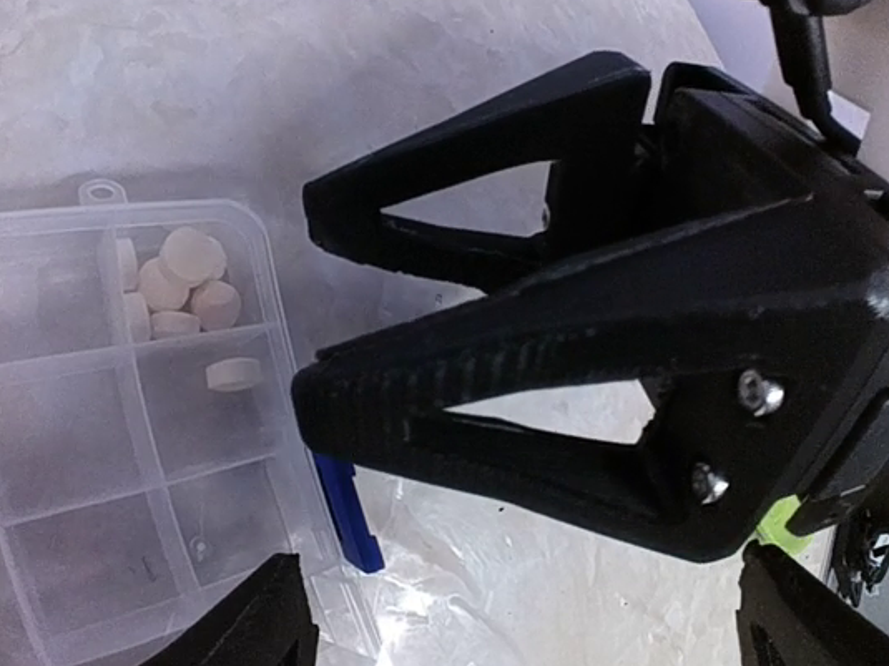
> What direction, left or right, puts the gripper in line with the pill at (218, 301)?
Left!
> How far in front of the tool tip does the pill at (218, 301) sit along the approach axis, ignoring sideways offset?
4.8 centimetres from the fingertips.
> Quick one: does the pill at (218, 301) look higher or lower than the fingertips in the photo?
The pill at (218, 301) is higher in the photo.
